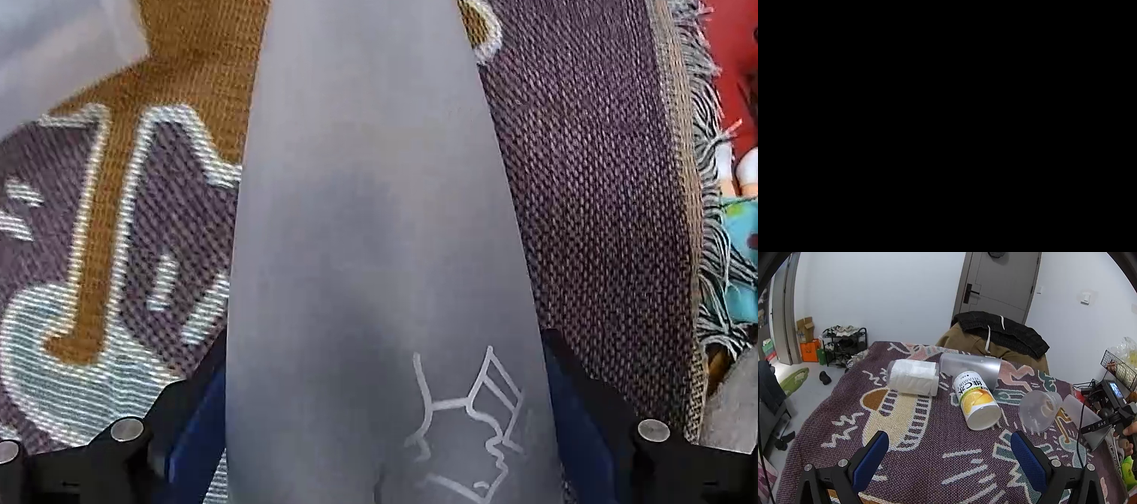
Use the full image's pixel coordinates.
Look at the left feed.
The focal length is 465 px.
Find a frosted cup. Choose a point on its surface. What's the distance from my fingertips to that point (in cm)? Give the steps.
Where the fingertips would meet: at (390, 343), depth ≈ 12.9 cm
Frosted cup: at (387, 271), depth ≈ 8.2 cm
Ahead = object depth − fingertip depth = 8.2 − 12.9 = -4.7 cm
Right of the fingertips ≈ -0.1 cm
Down from the fingertips ≈ -2.7 cm
Total distance = √(ahead² + right² + down²) = √((-4.7)² + (-0.1)² + (-2.7)²) = 5.4 cm
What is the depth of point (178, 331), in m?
0.13
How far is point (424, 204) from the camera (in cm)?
8.8
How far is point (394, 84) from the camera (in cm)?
9.7
